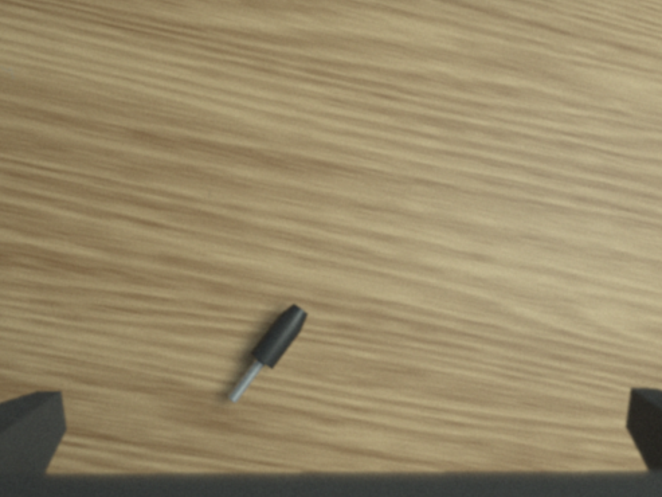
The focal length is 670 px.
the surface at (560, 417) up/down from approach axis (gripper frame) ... Down 0.082 m.
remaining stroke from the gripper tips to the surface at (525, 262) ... 0.156 m.
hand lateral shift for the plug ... Left 0.027 m.
